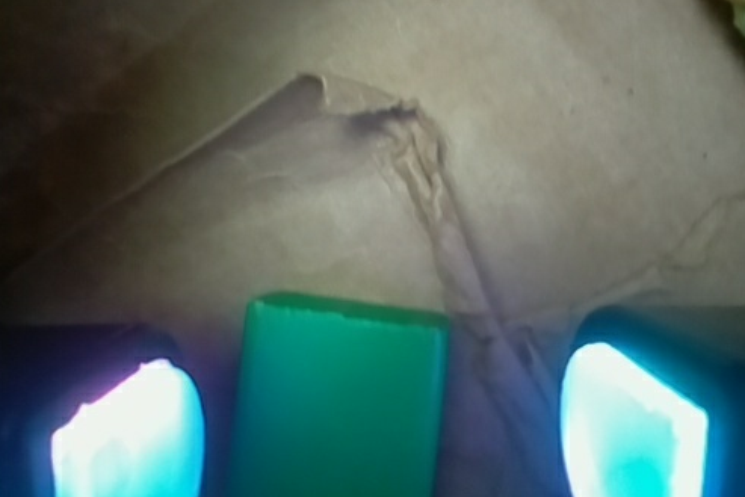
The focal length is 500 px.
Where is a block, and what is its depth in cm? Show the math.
Position in the image: (340, 379)
Edges: (236, 411), (437, 434)
Apparent size = √((437 - 236)² + (434 - 411)²) = 202 px
True size ≈ 3.0 cm
Depth = focal length × true size / apparent size = 500 × 3.0 / 202 = 7.4 cm
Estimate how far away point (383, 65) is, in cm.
8.9
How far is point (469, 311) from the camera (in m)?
0.082
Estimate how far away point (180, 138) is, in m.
0.092
